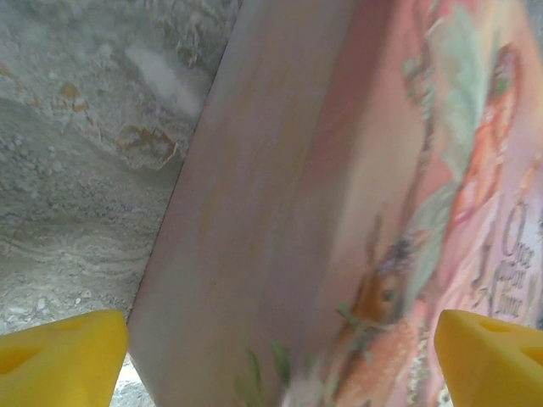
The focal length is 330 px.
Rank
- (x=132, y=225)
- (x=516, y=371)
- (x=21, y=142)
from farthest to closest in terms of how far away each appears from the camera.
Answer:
(x=132, y=225)
(x=21, y=142)
(x=516, y=371)

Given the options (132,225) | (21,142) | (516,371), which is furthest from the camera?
(132,225)

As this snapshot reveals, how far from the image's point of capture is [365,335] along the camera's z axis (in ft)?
0.279

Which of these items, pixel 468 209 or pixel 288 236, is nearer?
pixel 288 236

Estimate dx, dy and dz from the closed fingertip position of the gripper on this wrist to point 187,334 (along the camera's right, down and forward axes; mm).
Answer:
(-27, 4, 5)

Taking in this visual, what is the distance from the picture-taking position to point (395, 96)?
0.077 metres

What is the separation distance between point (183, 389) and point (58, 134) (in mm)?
89

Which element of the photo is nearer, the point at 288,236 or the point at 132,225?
the point at 288,236

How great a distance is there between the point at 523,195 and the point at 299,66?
131mm

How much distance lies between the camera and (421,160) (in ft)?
0.292

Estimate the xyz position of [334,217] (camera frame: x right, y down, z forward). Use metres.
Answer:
(0.013, 0.003, 0.071)

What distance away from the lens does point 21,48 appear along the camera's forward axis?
99mm

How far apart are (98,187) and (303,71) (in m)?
0.082

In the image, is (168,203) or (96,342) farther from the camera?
(168,203)

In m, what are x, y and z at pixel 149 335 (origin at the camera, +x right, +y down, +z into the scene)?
(-0.044, 0.046, 0.115)

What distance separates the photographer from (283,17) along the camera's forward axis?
105 millimetres

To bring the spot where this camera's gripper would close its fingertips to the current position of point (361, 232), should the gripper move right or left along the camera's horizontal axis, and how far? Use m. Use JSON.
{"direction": "right", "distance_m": 0.018}

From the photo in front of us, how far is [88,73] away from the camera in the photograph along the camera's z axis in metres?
0.111

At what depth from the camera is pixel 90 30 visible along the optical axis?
109 mm

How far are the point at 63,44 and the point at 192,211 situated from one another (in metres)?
0.067

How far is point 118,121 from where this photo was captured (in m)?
0.119

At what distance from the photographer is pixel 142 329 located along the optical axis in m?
0.121

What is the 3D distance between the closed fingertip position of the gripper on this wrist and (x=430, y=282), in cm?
5.1

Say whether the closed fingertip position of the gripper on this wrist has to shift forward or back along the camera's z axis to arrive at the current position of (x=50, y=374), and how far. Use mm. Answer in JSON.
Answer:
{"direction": "back", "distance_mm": 28}

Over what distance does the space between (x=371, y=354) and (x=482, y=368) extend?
26 mm

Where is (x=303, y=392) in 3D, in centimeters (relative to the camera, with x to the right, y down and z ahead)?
(0.6, 4.1, 7.2)

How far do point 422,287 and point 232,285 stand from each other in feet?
0.192
